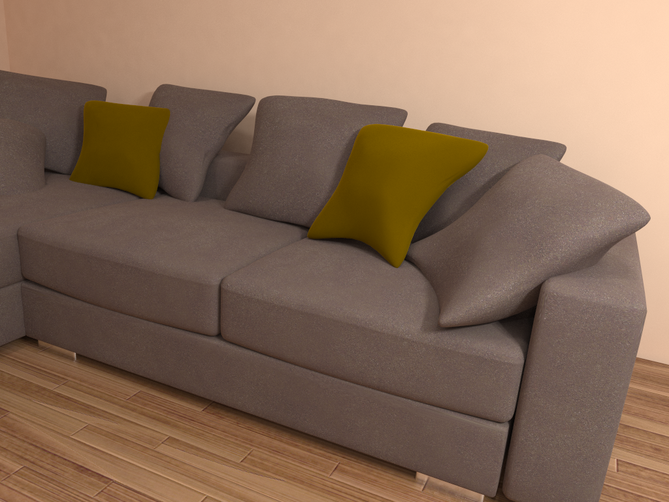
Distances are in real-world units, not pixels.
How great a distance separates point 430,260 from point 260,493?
3.08ft

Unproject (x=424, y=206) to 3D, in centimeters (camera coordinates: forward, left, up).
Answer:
(214, -33, 16)

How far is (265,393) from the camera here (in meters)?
2.02

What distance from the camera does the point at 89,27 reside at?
378 cm

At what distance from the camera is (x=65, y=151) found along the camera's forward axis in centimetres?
324

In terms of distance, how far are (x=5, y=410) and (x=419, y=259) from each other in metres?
1.59

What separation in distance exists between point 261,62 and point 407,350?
219 cm

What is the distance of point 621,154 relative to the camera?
8.76 ft

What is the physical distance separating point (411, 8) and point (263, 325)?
6.08 feet

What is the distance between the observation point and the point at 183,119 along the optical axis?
3.02 metres

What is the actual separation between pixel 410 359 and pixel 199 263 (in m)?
0.84

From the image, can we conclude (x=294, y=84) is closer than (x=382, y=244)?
No

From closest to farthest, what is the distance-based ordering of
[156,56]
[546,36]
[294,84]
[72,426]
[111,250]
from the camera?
[72,426] → [111,250] → [546,36] → [294,84] → [156,56]

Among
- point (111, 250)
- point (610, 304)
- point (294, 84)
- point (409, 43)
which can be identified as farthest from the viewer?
point (294, 84)

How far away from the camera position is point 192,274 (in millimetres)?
2034

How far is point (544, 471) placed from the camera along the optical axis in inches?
65.4

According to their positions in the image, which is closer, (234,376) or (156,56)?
(234,376)

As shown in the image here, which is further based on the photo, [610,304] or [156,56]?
[156,56]

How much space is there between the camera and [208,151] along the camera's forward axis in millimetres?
3000

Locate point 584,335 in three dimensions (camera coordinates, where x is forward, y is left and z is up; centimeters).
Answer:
(152, -66, -22)

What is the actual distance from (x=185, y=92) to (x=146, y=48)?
2.27ft

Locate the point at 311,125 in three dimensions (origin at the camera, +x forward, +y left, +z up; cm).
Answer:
(261, 10, 56)

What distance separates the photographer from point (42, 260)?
233 cm
